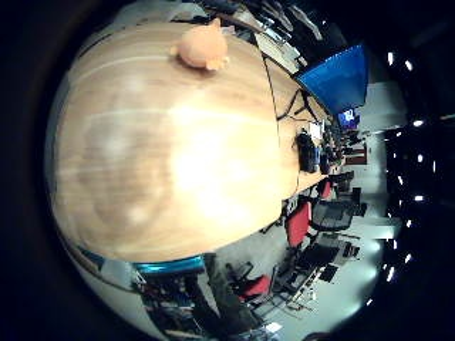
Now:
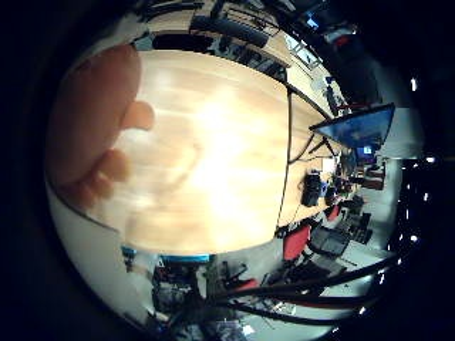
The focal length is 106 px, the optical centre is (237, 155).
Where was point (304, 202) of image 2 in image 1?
[304, 166]
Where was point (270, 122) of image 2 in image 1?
[249, 70]
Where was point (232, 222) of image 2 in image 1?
[221, 191]
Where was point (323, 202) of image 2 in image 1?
[319, 170]
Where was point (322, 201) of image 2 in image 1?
[318, 168]
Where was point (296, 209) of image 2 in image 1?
[297, 175]
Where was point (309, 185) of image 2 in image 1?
[304, 145]
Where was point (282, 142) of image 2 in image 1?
[265, 91]
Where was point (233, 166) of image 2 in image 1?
[211, 106]
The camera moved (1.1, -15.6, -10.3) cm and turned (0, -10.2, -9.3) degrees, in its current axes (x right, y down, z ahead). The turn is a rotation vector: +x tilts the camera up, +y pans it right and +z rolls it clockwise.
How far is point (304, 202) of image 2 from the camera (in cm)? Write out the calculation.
Match in image 1: (304, 166)
Lens distortion: too large to triangulate
Depth by eye ~ 51.3 cm
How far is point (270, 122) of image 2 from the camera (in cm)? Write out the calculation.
Match in image 1: (249, 70)
Lens distortion: too large to triangulate
Depth by eye ~ 39.2 cm
